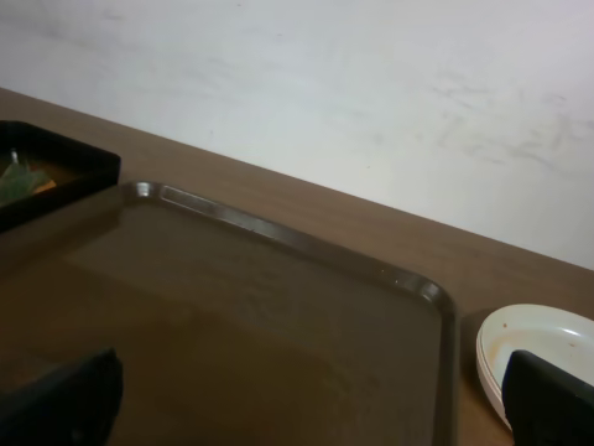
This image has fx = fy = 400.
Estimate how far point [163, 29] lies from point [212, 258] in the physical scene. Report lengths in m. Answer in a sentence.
A string stretched from point [212, 258] to point [163, 29] would measure 0.416 m.
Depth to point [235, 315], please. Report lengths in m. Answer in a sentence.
The scene depth at point [235, 315] is 0.359 m.
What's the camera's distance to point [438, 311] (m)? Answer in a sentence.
From the lens, point [438, 311] is about 0.413 m away.
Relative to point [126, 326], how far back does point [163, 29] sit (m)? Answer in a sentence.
The difference in camera distance, point [163, 29] minus point [126, 326], is 0.307 m.
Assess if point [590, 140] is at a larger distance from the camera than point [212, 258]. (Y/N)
Y
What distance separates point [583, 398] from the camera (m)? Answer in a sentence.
Judging by eye, point [583, 398] is 0.067 m from the camera.
